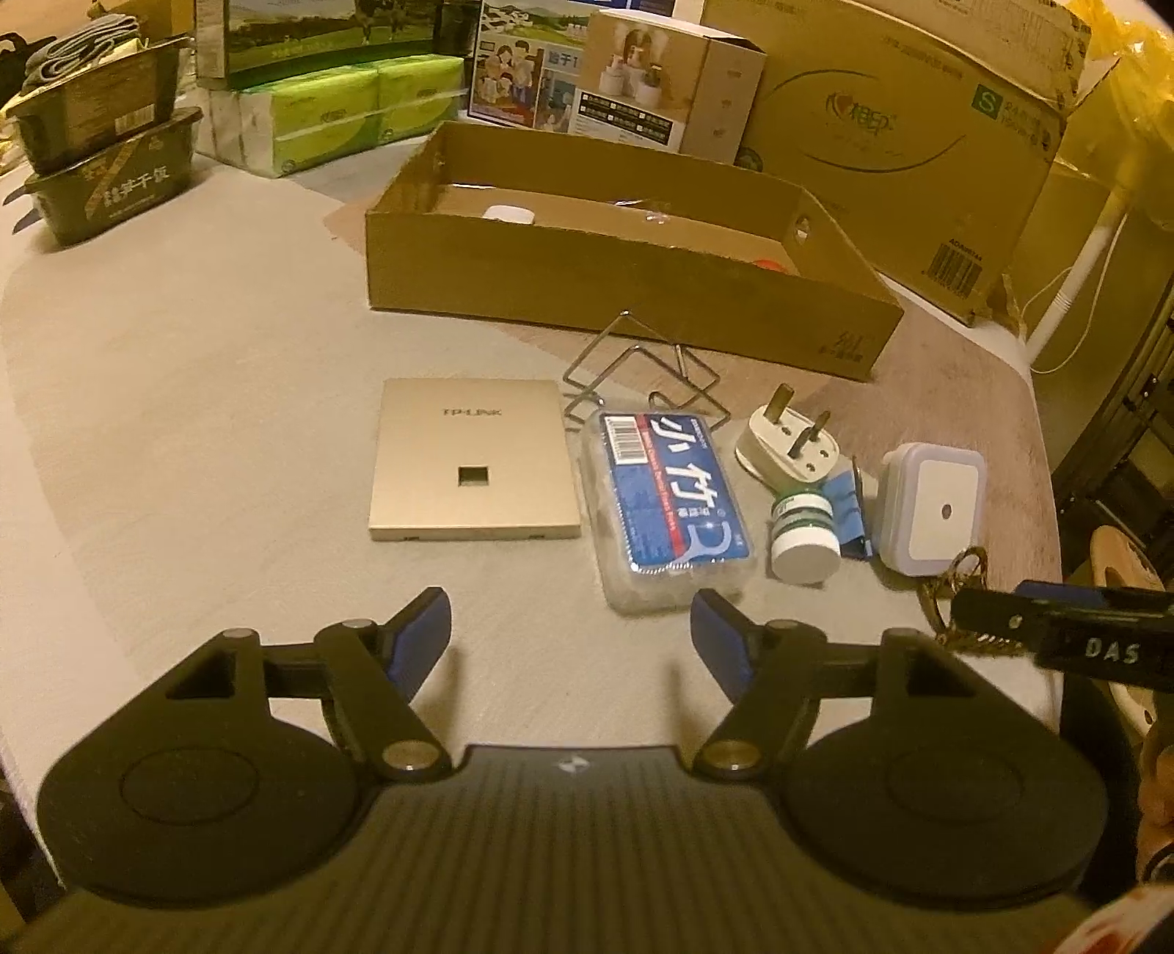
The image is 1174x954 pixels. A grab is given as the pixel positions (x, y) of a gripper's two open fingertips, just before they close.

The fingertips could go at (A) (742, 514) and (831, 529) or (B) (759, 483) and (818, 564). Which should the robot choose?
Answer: A

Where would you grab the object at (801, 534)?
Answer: [[748, 500], [847, 589]]

